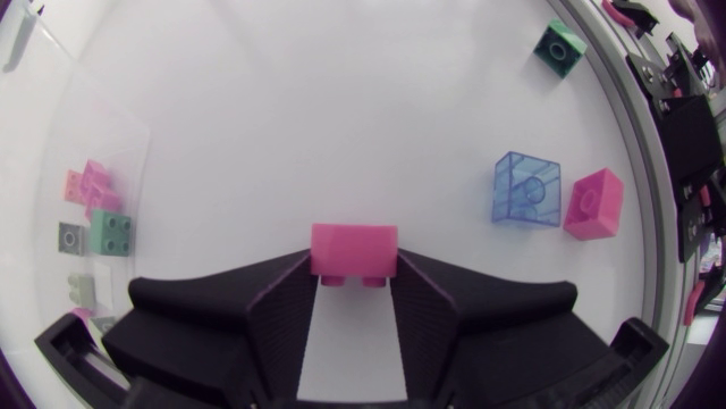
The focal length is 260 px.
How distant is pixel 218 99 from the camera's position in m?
0.156

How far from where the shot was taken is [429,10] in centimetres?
15.5

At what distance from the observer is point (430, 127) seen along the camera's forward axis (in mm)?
133

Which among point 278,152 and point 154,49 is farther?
point 154,49

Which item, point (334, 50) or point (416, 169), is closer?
point (416, 169)

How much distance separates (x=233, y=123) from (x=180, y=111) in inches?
2.30

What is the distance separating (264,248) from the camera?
12.8cm

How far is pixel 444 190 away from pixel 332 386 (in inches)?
4.71

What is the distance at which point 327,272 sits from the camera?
8.6 cm

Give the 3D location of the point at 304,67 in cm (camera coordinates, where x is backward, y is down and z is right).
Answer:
(-15.3, -7.6, -3.1)

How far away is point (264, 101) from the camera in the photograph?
150 millimetres

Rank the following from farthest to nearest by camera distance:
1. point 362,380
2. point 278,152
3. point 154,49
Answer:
1. point 154,49
2. point 278,152
3. point 362,380

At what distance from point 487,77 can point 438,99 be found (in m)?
0.040

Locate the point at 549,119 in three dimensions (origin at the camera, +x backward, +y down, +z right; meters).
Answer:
(-0.125, -0.042, 0.126)

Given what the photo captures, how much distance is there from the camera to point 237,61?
16.3cm

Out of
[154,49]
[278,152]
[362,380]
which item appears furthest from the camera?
[154,49]

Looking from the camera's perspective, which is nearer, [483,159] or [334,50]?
[483,159]

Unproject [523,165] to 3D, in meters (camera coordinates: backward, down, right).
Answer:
(-0.100, -0.009, 0.079)

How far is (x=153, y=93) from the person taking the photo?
0.568ft

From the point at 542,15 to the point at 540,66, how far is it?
80 millimetres

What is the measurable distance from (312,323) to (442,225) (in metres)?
0.082

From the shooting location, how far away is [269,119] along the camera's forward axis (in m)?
0.146

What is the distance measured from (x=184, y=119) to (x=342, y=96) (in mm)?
119
